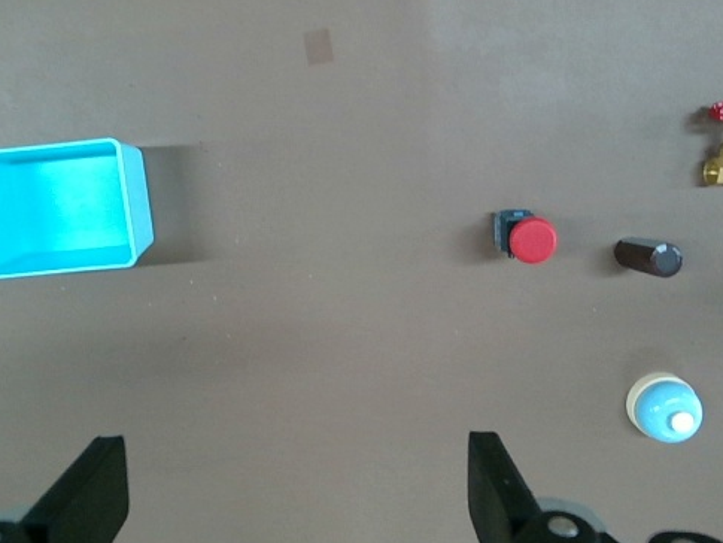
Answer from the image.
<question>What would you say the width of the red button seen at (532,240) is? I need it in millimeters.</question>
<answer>37 millimeters</answer>
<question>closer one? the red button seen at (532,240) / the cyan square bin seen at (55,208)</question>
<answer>The red button</answer>
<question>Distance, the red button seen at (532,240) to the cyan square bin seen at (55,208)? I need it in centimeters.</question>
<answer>43.9 centimeters</answer>
